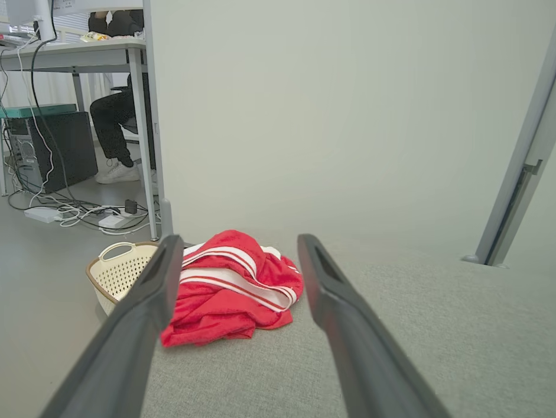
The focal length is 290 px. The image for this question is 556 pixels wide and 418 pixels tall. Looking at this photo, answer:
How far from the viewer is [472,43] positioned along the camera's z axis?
26.23 inches

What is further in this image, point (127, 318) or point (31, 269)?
point (31, 269)

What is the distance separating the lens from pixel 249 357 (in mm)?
281

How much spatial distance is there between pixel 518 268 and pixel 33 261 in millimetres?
1626

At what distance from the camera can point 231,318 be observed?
0.30 metres

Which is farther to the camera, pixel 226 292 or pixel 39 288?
pixel 39 288

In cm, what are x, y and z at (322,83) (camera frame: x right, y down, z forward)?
(11.2, -32.4, 77.7)

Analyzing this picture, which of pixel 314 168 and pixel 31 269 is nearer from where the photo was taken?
pixel 314 168

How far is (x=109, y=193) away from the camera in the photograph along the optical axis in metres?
1.79

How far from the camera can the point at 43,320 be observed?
78.3 centimetres

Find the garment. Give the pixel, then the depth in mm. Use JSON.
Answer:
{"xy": [231, 289], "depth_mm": 331}

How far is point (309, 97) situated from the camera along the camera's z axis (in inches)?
31.39

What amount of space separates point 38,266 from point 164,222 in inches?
21.38

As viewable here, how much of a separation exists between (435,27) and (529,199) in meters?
0.45

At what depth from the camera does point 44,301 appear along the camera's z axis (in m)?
0.86

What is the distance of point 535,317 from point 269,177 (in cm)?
67.5

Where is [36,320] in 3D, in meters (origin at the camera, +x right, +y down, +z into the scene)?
(-0.736, 0.340, 0.780)

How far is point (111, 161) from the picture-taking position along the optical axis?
2.12 metres
